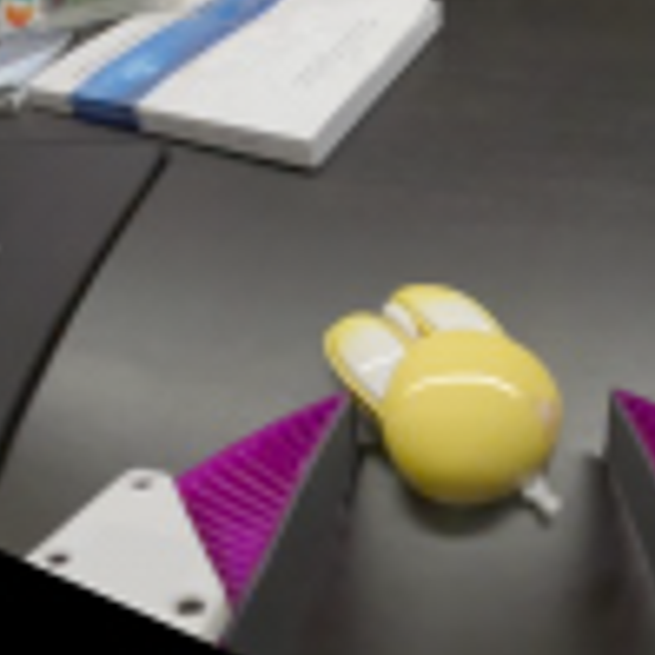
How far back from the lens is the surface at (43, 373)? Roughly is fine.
0.25 meters
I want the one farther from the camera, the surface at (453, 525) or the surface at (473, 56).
the surface at (473, 56)
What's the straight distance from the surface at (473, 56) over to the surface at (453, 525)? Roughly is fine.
0.35 meters
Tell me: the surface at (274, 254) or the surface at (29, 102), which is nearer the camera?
the surface at (274, 254)
